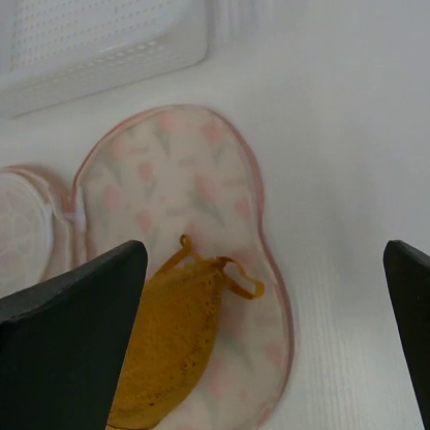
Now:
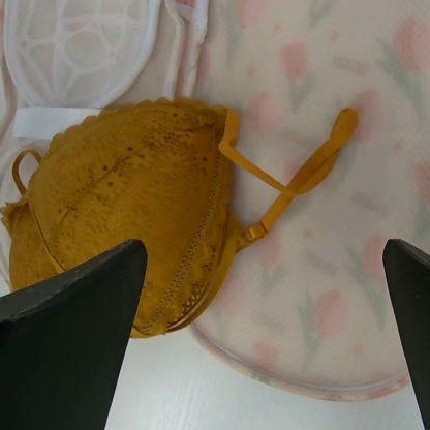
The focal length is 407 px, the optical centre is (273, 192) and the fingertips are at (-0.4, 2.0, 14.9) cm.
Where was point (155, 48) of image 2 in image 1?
[54, 245]
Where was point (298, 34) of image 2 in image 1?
[142, 206]
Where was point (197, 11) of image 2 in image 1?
[78, 213]
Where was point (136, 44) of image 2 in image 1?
[42, 247]
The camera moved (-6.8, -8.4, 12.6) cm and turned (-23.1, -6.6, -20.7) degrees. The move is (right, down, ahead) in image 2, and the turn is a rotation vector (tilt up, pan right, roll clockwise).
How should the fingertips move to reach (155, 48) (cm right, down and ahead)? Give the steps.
Match in image 1: (54, 245)
Lens distortion: small
Corrected for the turn = (54, 245) rotated by (23.1, 6.6, 20.7) degrees = (124, 7)
Shift in y = 7 - 48 = -41 px
Pixels from centre = 7 - 192 = -185 px
Depth = (focal length · move down - pixels from centre · move ahead) / shift = (407 · (-8.4) - (-185) · 12.6) / (-41) = (-3418.8 - (-2331)) / (-41) = -1087.8 / (-41) = 26.5 cm
Right of the camera = (x - centre x) · depth / focal length = (155 - 273) · 26.5 / 407 = -7.7 cm
Down from the camera = (y - centre y) · depth / focal length = (48 - 192) · 26.5 / 407 = -9.4 cm
Offset = (right, down, depth) - fingertips = (-7.7, -9.4, 26.5) - (-0.4, 2.0, 14.9) = (-7.3, -11.4, 11.6) cm
Between the fingers? no
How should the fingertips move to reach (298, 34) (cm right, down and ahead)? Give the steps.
Match in image 1: (142, 206)
Lens distortion: small
Corrected for the turn = (142, 206) rotated by (23.1, 6.6, 20.7) degrees = (217, -3)
Shift in x = 217 - 298 = -81 px
Pixels from centre = 217 - 273 = -56 px
Depth = (focal length · move right - pixels from centre · move ahead) / shift = (407 · (-6.8) - (-56) · 12.6) / (-81) = (-2767.6 - (-705.6)) / (-81) = -2062 / (-81) = 25.5 cm
Right of the camera = (x - centre x) · depth / focal length = (298 - 273) · 25.5 / 407 = 1.6 cm
Down from the camera = (y - centre y) · depth / focal length = (34 - 192) · 25.5 / 407 = -9.9 cm
Offset = (right, down, depth) - fingertips = (1.6, -9.9, 25.5) - (-0.4, 2.0, 14.9) = (2.0, -11.9, 10.6) cm
Between the fingers? no
